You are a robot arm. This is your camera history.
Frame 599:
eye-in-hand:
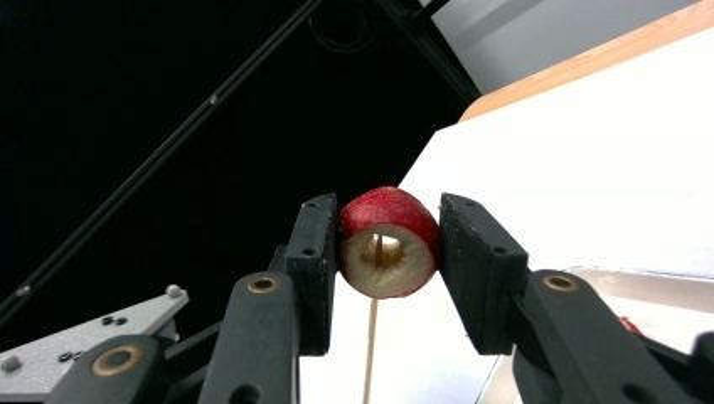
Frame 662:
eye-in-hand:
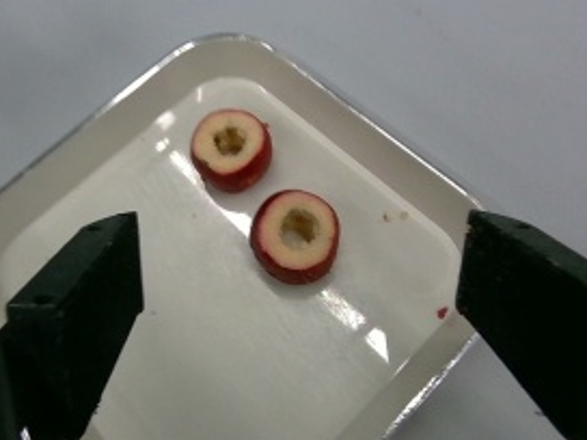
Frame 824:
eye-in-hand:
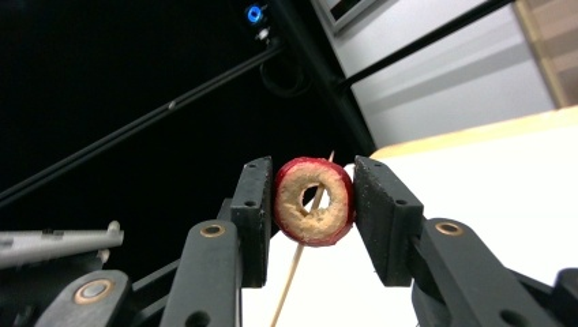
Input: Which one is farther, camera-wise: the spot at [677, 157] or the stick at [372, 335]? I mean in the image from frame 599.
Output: The stick at [372, 335].
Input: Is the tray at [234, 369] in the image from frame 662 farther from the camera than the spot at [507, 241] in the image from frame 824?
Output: No.
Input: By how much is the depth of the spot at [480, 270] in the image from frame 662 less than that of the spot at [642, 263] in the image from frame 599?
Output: 10.8cm.
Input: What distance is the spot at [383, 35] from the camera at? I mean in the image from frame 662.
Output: About 20.5cm.
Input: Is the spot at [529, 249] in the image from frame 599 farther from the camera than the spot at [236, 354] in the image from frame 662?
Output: Yes.
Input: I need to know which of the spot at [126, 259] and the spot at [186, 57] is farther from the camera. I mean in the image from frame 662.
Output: The spot at [186, 57].
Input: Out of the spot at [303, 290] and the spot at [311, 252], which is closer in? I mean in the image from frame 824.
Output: The spot at [303, 290].
